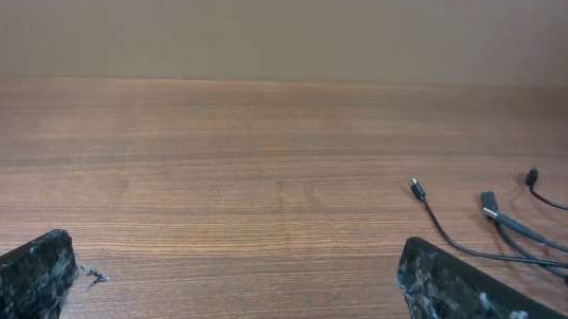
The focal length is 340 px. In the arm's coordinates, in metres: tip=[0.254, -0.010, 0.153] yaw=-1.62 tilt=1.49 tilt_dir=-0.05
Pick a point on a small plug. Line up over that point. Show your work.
Small plug: at (418, 191)
Where the gripper would land: below the image
Gap right in the image ~ 0.198 m
Gap up in the image ~ 0.221 m
Image right, in the arm's axes = (cos(yaw), sin(yaw)) = (cos(-1.62), sin(-1.62)) = (-0.049, -0.999)
Image up, in the arm's axes = (-sin(yaw), cos(yaw)) = (0.999, -0.049)
Move = gap right * image right + gap up * image up = 0.198 * (-0.049, -0.999) + 0.221 * (0.999, -0.049) = (0.211, -0.209) m
Goal = tip + move = (0.254, -0.010) + (0.211, -0.209) = (0.465, -0.219) m
Distance to move = sqrt(0.211**2 + (-0.209)**2) = 0.297 m
Already lined up (within 0.02 m)? 0.297 >= 0.02, so no
